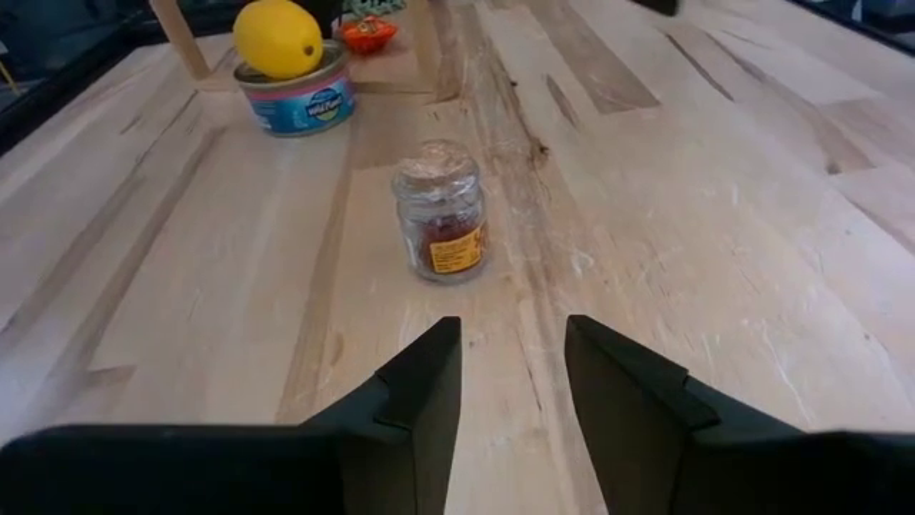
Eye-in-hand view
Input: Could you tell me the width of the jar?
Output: 3.9 centimeters
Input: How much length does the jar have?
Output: 6.7 centimeters end to end.
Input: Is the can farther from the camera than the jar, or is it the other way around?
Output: The can.
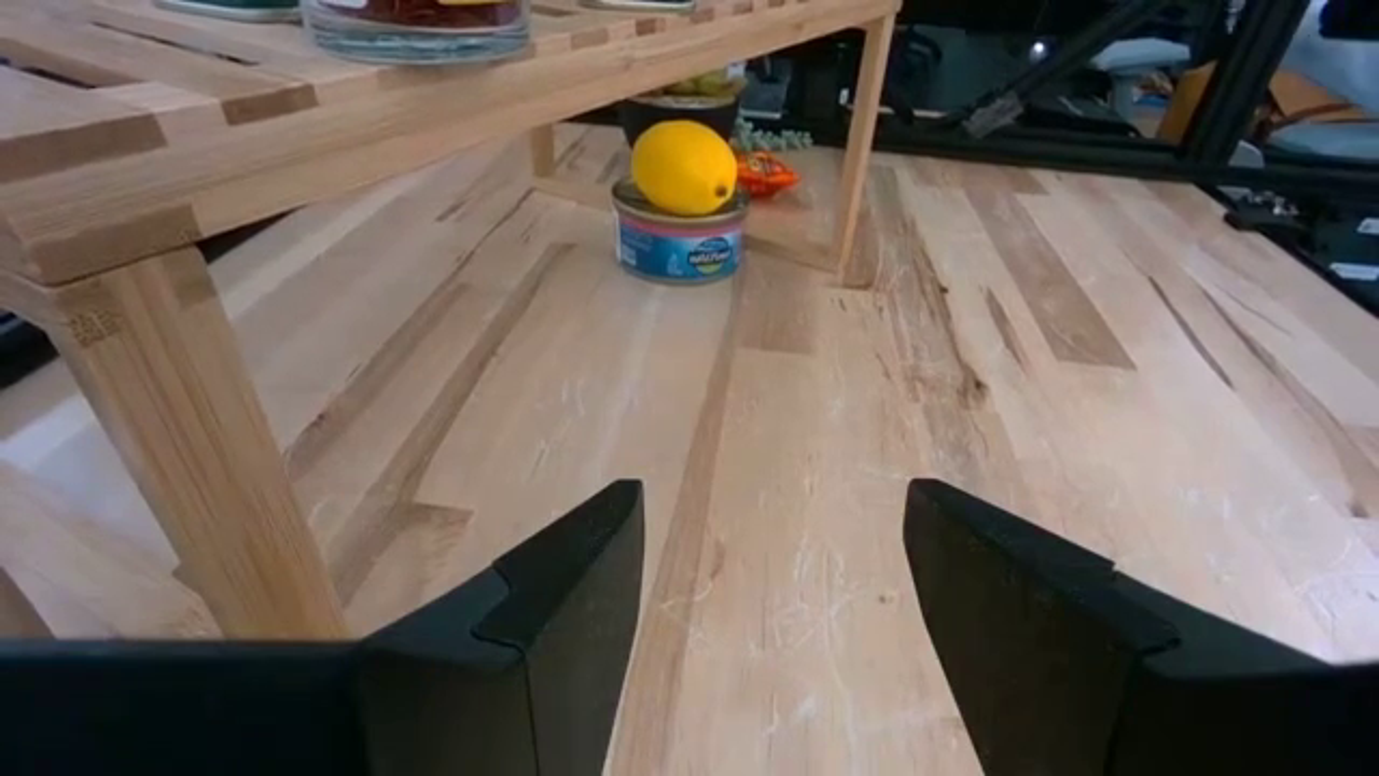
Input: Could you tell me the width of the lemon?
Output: 5.9 centimeters
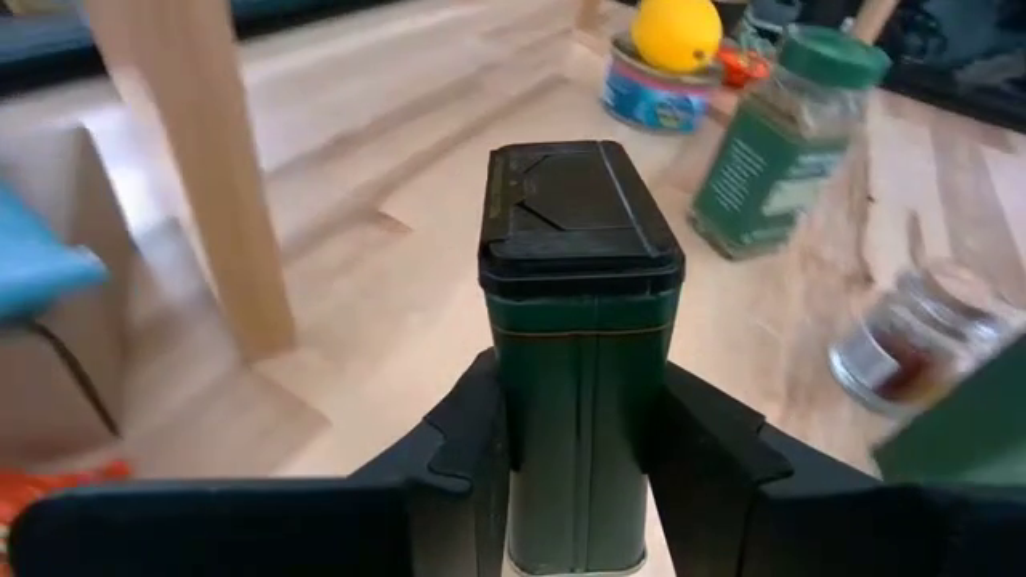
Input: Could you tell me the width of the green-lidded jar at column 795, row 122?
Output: 5.3 centimeters
